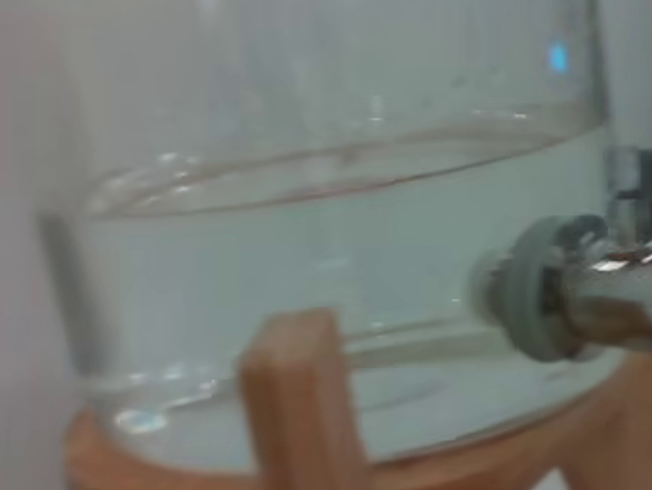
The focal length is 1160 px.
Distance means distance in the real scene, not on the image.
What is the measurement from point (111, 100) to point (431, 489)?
0.357 feet

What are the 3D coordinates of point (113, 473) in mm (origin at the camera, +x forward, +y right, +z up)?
(270, -49, -53)

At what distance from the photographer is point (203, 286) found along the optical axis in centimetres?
25.0

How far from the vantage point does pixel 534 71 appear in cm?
24.6

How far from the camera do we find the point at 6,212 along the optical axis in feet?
1.428

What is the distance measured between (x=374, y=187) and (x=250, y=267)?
1.23 inches

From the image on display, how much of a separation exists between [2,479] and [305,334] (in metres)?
0.260

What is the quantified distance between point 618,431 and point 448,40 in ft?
0.503

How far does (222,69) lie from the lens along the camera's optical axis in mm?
245

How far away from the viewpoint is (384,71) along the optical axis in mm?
237

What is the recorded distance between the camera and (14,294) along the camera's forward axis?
0.439 metres

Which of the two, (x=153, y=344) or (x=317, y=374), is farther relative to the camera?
(x=153, y=344)

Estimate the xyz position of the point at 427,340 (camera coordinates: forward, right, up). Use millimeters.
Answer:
(249, 22, -21)

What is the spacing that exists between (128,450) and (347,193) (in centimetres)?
8.7

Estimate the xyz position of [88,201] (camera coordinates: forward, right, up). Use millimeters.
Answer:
(265, -53, 10)

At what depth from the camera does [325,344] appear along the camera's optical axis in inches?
8.42

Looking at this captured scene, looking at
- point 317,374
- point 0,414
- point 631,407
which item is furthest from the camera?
point 0,414

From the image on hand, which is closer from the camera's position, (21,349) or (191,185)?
(191,185)

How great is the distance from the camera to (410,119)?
0.239 m

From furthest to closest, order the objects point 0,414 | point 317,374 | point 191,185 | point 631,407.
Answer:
point 0,414 > point 631,407 > point 191,185 > point 317,374

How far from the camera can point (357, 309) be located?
24.5cm

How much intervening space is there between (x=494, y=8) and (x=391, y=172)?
40 millimetres

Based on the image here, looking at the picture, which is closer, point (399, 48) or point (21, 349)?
point (399, 48)
